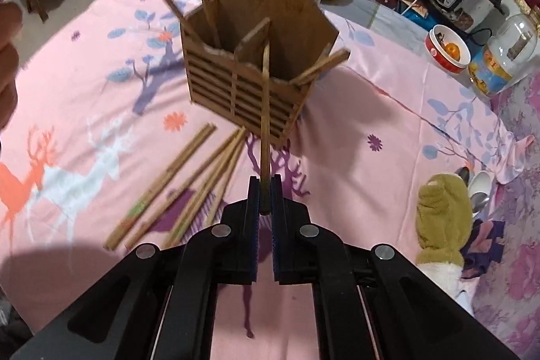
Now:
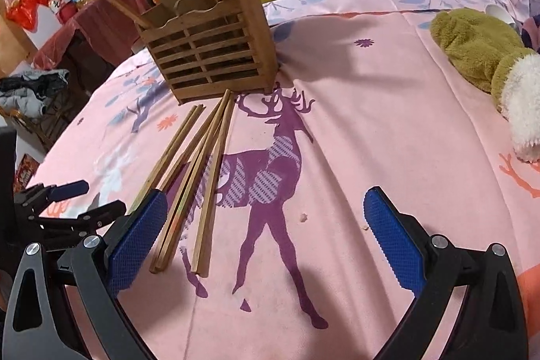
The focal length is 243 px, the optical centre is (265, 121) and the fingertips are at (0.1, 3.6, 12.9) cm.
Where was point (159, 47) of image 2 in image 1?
[198, 60]
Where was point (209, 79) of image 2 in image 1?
[232, 111]
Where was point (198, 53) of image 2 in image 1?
[235, 93]
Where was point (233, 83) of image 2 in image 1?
[252, 126]
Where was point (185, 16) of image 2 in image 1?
[242, 65]
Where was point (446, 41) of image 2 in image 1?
[425, 203]
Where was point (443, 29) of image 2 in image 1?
[429, 196]
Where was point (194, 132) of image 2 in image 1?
[202, 158]
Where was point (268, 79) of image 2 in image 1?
[283, 140]
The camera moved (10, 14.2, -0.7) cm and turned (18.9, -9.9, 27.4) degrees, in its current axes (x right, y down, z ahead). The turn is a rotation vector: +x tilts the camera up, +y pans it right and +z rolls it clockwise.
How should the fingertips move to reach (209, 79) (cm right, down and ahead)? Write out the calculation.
Same point in image 1: (232, 111)
Lens distortion: small
Corrected for the turn = (232, 111) rotated by (-18.9, 9.9, -27.4) degrees = (291, 197)
Disparity in y = 197 − 79 = 118 px
Pixels from centre = 197 − 121 = 76 px
Depth = (focal length × move down − pixels from centre × move ahead) / disparity = (243 × 14.2 − 76 × (-0.7)) / 118 = (3450.6 − (-53.2)) / 118 = 3503.8 / 118 = 29.7 cm
Right of the camera ≈ -7.1 cm
Down from the camera ≈ -5.4 cm
From the fingertips = (right, down, depth) − fingertips = (-7.1, -5.4, 29.7) − (0.1, 3.6, 12.9) = (-7.2, -9.0, 16.8) cm
Between the fingers? no
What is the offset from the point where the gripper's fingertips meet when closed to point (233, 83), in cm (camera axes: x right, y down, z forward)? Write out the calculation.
Same point in image 1: (252, 126)
Lens distortion: small
Corrected for the turn = (252, 126) rotated by (-18.9, 9.9, -27.4) degrees = (317, 203)
Disparity in y = 203 − 83 = 120 px
Pixels from centre = 203 − 121 = 82 px
Depth = (focal length × move down − pixels from centre × move ahead) / disparity = (243 × 14.2 − 82 × (-0.7)) / 120 = (3450.6 − (-57.4)) / 120 = 3508 / 120 = 29.2 cm
Right of the camera ≈ -4.0 cm
Down from the camera ≈ -4.7 cm
From the fingertips = (right, down, depth) − fingertips = (-4.0, -4.7, 29.2) − (0.1, 3.6, 12.9) = (-4.1, -8.3, 16.3) cm
Between the fingers? no
